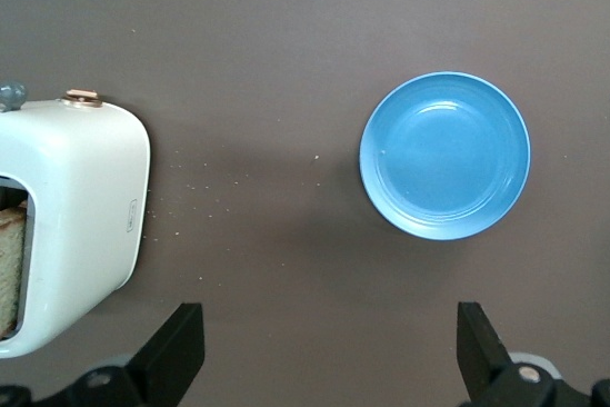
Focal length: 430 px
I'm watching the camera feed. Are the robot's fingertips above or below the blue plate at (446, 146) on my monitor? In the 2D image, the robot's fingertips are below the blue plate at (446, 146).
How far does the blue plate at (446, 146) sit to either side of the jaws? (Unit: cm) Around 11.3 cm to the right.
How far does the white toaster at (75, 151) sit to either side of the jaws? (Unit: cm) Around 23.7 cm to the left.
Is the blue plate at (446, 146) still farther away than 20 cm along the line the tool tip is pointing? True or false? True
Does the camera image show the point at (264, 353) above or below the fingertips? In the camera image, the point at (264, 353) is below the fingertips.
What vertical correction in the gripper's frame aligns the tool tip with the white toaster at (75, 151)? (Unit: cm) You'd move 4.1 cm up.
